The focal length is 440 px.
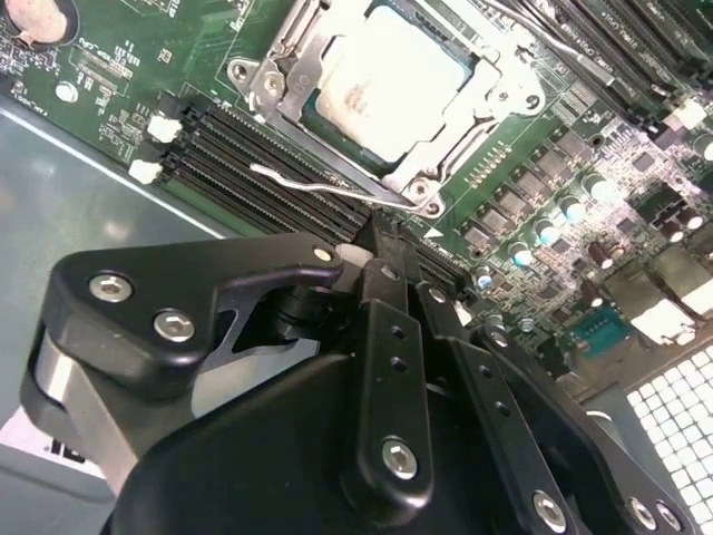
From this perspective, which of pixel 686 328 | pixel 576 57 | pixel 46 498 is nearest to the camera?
pixel 46 498

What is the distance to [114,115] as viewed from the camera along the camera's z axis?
17.4cm

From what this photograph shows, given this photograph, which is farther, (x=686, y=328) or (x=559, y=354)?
(x=559, y=354)

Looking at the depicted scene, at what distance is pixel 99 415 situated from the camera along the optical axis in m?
0.07

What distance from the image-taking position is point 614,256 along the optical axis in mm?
196

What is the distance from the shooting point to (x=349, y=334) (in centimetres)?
9.8

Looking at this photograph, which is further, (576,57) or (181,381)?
(576,57)

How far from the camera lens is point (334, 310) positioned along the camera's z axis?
0.11 m

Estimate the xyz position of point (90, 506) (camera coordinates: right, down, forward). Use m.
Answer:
(-0.062, 0.056, 0.102)

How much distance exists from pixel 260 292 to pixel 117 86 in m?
0.13

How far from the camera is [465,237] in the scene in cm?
19.1

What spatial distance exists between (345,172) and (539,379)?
11.2cm

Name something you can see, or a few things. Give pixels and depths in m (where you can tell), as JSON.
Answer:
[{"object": "silver cpu cover", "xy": [280, 81], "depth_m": 0.158}, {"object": "thin wire locking lever", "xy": [320, 187]}]

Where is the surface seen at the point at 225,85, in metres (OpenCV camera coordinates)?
(-0.049, -0.068, 0.166)

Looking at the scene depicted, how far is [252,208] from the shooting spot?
19.3 cm

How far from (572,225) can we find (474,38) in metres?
0.09

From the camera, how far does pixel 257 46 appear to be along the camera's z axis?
0.517 feet

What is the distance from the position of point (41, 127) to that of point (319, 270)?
146mm
